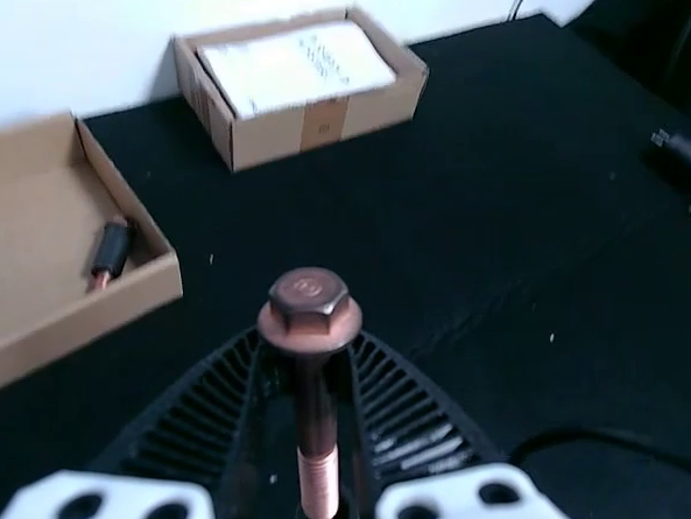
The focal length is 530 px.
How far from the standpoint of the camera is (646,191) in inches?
18.30

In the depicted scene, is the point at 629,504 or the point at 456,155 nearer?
the point at 629,504

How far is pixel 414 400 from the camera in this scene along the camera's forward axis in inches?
3.82

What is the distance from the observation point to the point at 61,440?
27.2 centimetres

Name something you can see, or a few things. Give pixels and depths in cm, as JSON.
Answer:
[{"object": "copper bolt", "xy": [314, 325], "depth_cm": 11.3}]

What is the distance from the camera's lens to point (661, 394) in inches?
13.99

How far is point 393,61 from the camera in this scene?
0.434 meters

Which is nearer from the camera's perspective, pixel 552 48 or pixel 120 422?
pixel 120 422

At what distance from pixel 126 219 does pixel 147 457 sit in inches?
11.02

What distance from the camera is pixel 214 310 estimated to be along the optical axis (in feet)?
1.056

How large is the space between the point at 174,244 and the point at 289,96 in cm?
13.6

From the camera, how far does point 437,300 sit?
14.10 inches

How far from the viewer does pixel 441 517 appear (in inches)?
2.88

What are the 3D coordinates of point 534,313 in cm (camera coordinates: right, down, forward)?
(13.1, 3.7, 37.1)

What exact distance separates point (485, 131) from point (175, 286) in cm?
30.0

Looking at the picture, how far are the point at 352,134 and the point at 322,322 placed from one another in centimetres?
33.9

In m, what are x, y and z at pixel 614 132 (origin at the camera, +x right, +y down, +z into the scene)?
(0.255, -0.121, 0.504)

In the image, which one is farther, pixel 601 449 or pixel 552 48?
pixel 552 48
